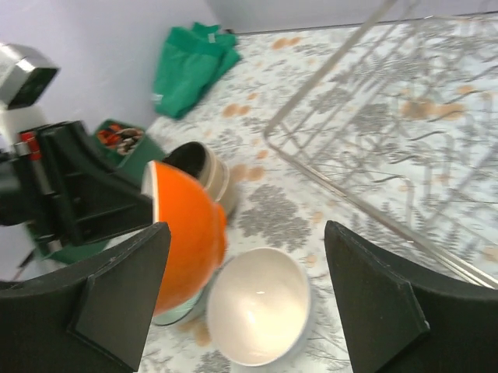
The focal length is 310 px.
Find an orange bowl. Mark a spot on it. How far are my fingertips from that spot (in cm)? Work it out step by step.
Where the fingertips would meet: at (246, 229), depth ≈ 14.9 cm
Orange bowl: at (196, 221), depth ≈ 21.0 cm
Forward = object depth − fingertip depth = 21.0 − 14.9 = 6.1 cm
Right of the fingertips ≈ -3.5 cm
Down from the fingertips ≈ 0.2 cm
Distance = √(forward² + right² + down²) = √(6.1² + (-3.5)² + 0.2²) = 7.0 cm
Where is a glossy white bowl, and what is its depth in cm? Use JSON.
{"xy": [260, 297], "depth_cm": 36.0}
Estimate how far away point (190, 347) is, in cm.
39.3
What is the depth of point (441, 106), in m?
0.40
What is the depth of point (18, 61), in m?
0.21
